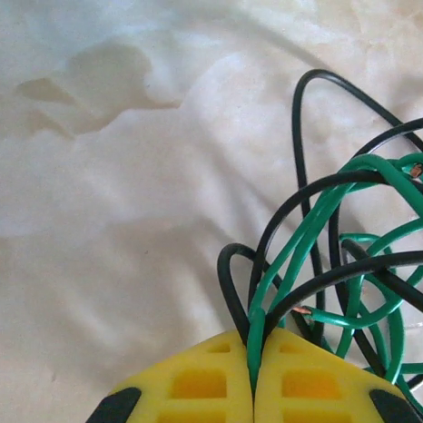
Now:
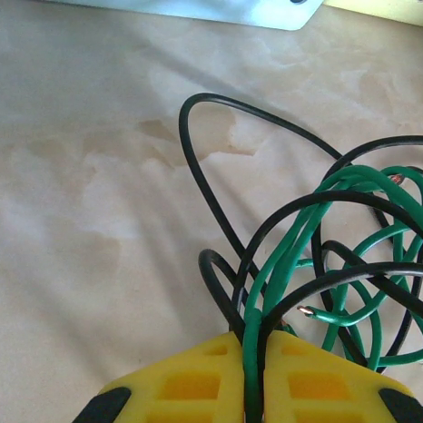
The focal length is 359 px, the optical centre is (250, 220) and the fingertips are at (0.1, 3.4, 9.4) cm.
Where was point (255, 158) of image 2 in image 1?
[182, 111]
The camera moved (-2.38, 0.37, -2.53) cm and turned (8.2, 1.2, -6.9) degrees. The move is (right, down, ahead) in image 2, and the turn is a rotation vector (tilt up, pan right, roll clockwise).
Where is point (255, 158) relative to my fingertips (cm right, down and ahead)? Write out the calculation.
In image 1: (182, 111)
Lens distortion: small
Corrected for the turn = (182, 111) rotated by (-8.2, -1.2, 6.9) degrees = (187, 157)
Shift in x = 187 - 255 = -68 px
Pixels from centre = 187 - 250 = -63 px
Depth = (focal length * move right - pixels from centre * move ahead) / shift = (359 * (-2.38) - (-63) * (-2.53)) / (-68) = (-854.42 - 159.39) / (-68) = -1013.81 / (-68) = 14.9 cm
Right of the camera = (x - centre x) * depth / focal length = (255 - 250) * 14.9 / 359 = 0.2 cm
Down from the camera = (y - centre y) * depth / focal length = (158 - 220) * 14.9 / 359 = -2.6 cm
Offset = (right, down, depth) - fingertips = (0.2, -2.6, 14.9) - (0.1, 3.4, 9.4) = (0.1, -6.0, 5.5) cm
Is that point where the fingertips would close? no
